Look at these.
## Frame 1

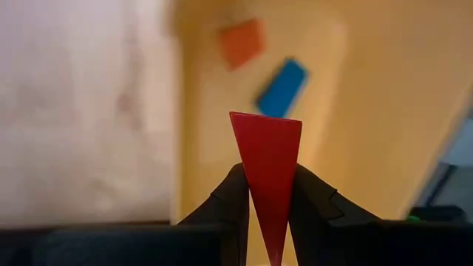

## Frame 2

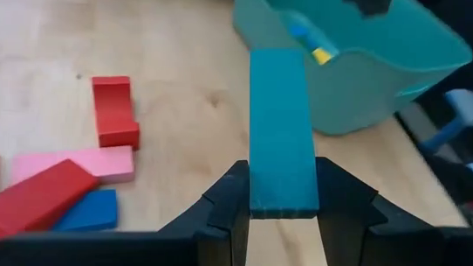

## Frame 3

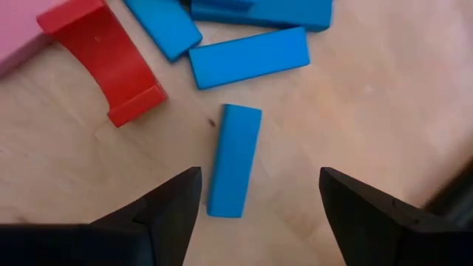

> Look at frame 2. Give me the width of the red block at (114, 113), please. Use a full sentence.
The width across the red block at (114, 113) works out to 2.9 centimeters.
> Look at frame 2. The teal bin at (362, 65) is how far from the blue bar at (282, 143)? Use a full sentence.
In the real scene, the blue bar at (282, 143) and the teal bin at (362, 65) are separated by 16.7 centimeters, point to point.
